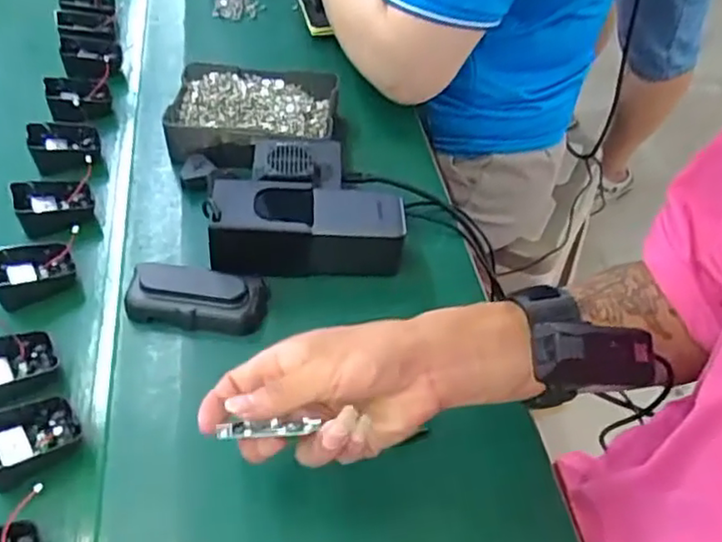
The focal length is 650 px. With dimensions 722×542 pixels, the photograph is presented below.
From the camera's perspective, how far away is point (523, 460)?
42.3 cm

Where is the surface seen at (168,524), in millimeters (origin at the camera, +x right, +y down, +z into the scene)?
(-122, 160, 392)

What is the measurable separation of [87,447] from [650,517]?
34.4 cm

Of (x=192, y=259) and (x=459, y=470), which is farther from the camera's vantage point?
(x=192, y=259)

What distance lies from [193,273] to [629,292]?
313 mm

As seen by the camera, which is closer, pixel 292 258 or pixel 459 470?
pixel 459 470

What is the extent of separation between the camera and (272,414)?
1.142 feet

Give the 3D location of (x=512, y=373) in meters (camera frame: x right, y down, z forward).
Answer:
(0.089, 0.061, 0.393)

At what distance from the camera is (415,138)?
0.672 m

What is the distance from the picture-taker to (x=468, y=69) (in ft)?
2.360

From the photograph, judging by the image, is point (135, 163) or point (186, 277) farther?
point (135, 163)

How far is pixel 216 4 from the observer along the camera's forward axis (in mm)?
845

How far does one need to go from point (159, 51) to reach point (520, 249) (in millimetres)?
544

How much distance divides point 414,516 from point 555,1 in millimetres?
522

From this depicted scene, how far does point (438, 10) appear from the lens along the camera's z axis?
0.603 m

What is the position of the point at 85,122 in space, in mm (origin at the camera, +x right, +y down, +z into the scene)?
(-286, -152, 650)

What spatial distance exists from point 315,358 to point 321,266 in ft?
0.573

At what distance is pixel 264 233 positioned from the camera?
50.4cm

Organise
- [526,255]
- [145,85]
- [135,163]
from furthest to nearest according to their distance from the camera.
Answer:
[526,255] > [145,85] > [135,163]

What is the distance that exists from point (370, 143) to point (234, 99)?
145 mm

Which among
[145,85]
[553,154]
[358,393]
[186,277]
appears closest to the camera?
[358,393]

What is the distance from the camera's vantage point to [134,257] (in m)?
0.534

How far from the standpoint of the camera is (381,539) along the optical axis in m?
0.412
